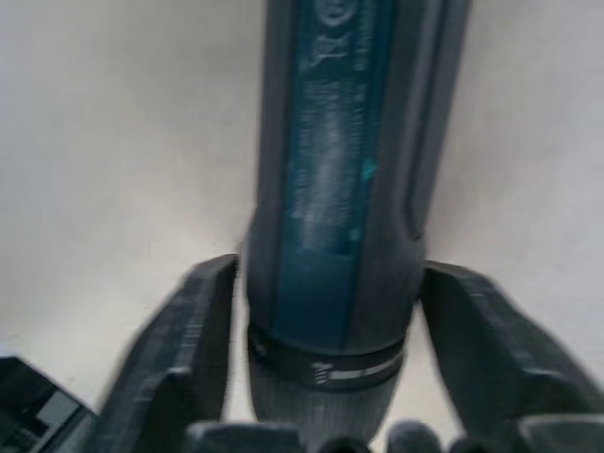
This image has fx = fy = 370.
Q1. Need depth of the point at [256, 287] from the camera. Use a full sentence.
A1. In this image, the depth of the point at [256, 287] is roughly 3.2 inches.

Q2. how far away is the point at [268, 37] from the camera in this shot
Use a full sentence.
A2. Measured from the camera, the point at [268, 37] is 2.6 inches away.

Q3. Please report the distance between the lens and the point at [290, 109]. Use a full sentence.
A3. Looking through the camera, the point at [290, 109] is about 2.5 inches away.

